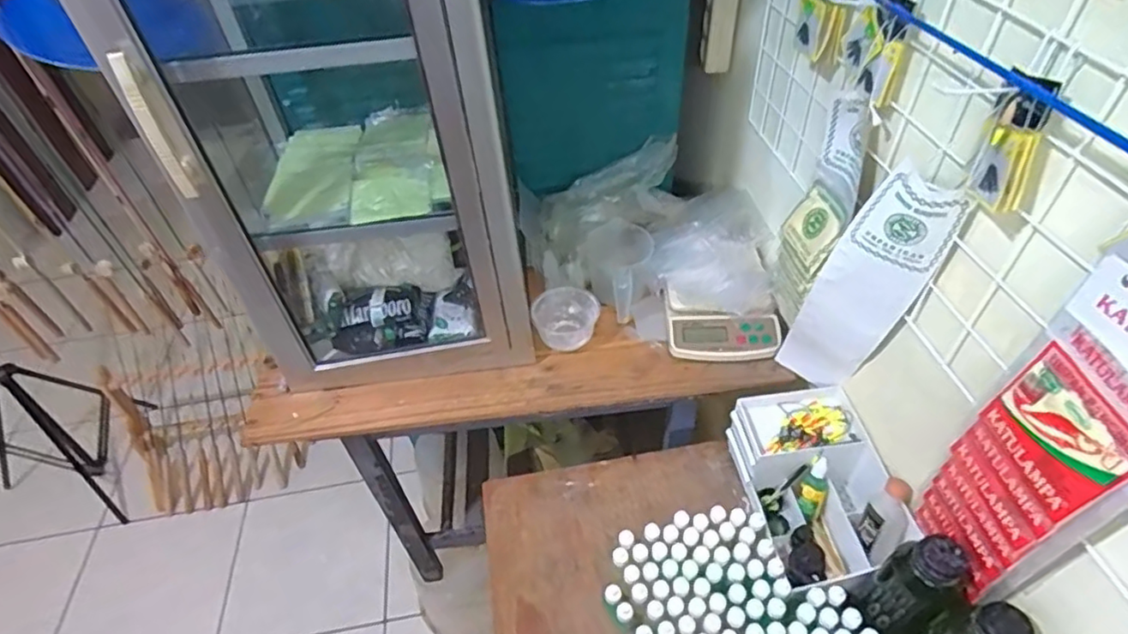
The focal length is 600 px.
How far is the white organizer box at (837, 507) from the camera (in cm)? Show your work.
Edge pixels: (752, 395), (872, 570)
True size ≈ 26.9 cm
Size in the image = √((872 − 752)² + (570 − 395)²) = 212 px
Distance = focal length × true size ÷ size in the image = 600 × 26.9 ÷ 212 = 76.1 cm
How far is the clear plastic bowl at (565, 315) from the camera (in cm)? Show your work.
Edge pixels: (530, 313), (600, 313)
True size ≈ 10.4 cm
Size in the image = 600 − 530 = 70 px
Distance = focal length × true size ÷ size in the image = 600 × 10.4 ÷ 70 = 89.1 cm
